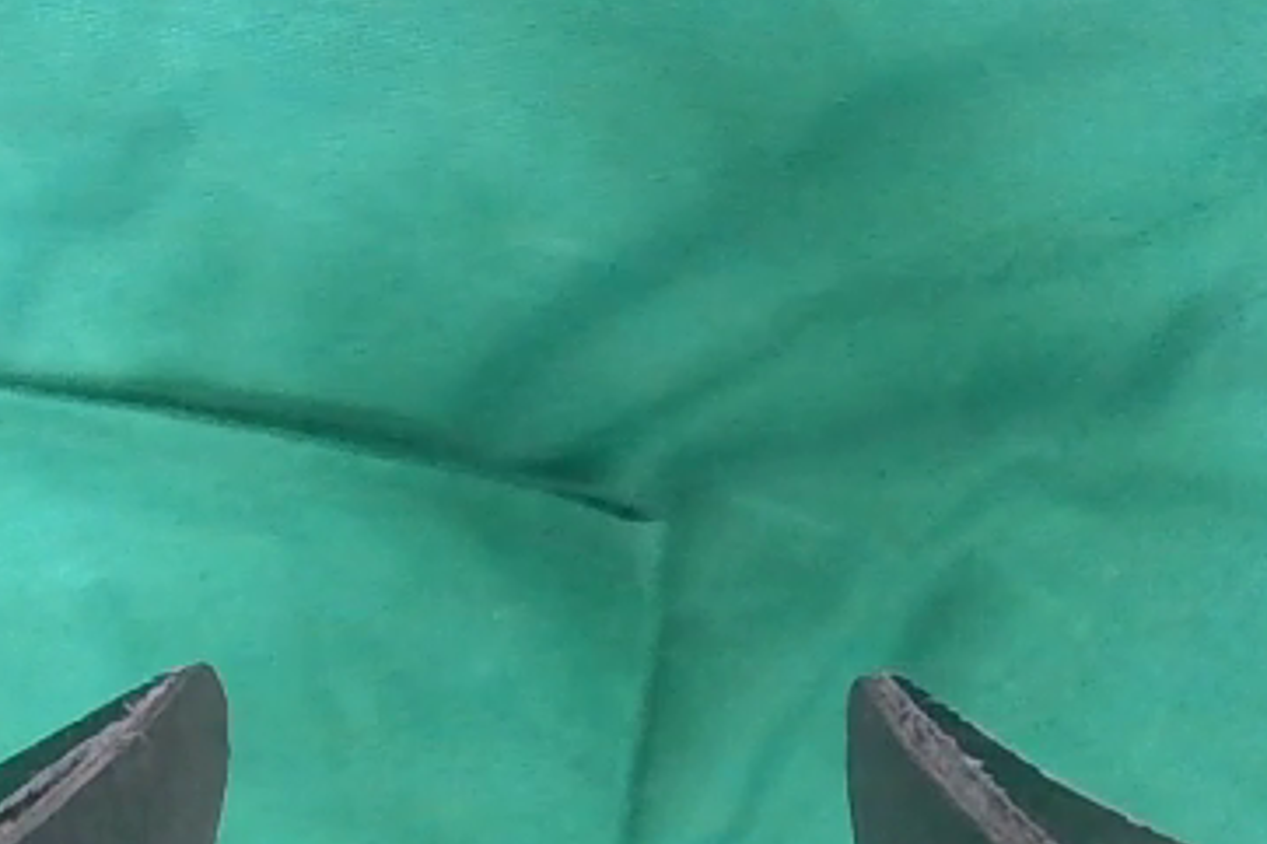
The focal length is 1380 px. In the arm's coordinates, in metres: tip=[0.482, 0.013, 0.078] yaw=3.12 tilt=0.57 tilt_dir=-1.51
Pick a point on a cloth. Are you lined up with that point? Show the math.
Cloth: pixel (547, 229)
Going straight down, the gripper lands at: (579, 527)
Gap right in the picture ≈ -0.005 m
Gap up in the picture ≈ 0.044 m
Picture right, in the arm's axes = (cos(yaw), sin(yaw)) = (cos(3.12), sin(3.12)) = (-1.000, 0.022)
Picture up, in the arm's axes = (-sin(yaw), cos(yaw)) = (-0.022, -1.000)
Move = gap right × picture right + gap up × picture up = -0.005 × (-1.000, 0.022) + 0.044 × (-0.022, -1.000) = (0.004, -0.044) m
Target = tip + move = (0.482, 0.013) + (0.004, -0.044) = (0.486, -0.031) m
Length of the move = √(0.004² + (-0.044)²) = 0.044 m
Lined up (within 0.02 m)? 0.044 ≥ 0.02, so no
